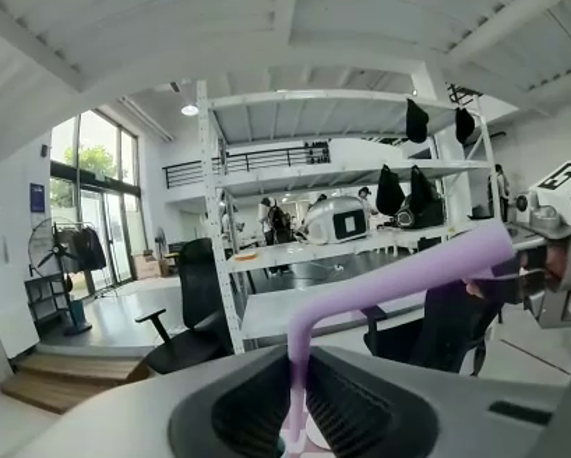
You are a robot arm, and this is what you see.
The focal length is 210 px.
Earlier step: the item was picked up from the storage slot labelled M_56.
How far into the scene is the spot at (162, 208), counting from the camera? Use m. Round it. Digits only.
6.2
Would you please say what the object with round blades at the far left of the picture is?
A standing fan
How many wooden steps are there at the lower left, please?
Two
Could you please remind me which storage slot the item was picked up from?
M_56
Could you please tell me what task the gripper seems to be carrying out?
Handling a bent tube
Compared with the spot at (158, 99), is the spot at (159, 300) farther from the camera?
no
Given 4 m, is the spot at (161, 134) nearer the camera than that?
no
